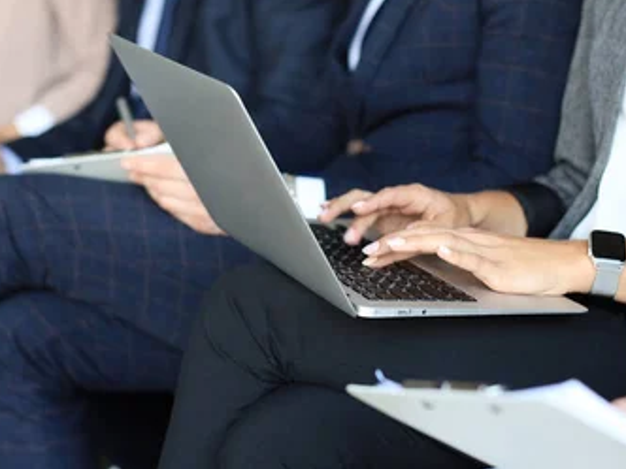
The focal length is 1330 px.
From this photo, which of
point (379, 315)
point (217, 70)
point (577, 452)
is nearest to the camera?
point (577, 452)

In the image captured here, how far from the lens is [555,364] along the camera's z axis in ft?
4.54

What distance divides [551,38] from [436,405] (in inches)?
37.9

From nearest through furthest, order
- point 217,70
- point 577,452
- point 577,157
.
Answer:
point 577,452 < point 577,157 < point 217,70

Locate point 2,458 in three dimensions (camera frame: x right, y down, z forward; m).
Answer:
(-0.42, 0.31, 1.80)

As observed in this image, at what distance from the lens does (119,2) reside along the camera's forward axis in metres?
2.49

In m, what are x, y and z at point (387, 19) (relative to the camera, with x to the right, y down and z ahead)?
(0.11, -0.31, 1.93)

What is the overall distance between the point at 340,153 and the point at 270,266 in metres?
0.71

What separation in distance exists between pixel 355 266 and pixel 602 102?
405 mm

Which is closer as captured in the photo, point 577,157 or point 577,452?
point 577,452

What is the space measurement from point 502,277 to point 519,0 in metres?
0.57

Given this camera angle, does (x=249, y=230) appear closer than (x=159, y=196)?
Yes

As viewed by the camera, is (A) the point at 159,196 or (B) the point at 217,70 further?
(B) the point at 217,70

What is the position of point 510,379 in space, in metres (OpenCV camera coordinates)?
(0.20, 0.15, 1.37)

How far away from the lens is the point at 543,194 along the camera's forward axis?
5.70 ft

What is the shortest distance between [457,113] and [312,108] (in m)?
0.29

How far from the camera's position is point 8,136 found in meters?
2.49

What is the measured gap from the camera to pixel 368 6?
2.06 meters

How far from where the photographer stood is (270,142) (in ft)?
6.87

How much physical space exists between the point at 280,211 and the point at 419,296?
0.18 meters

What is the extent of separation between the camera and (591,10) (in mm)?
1736

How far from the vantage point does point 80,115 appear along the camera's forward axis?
98.2 inches

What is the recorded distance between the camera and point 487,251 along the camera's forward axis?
138 centimetres
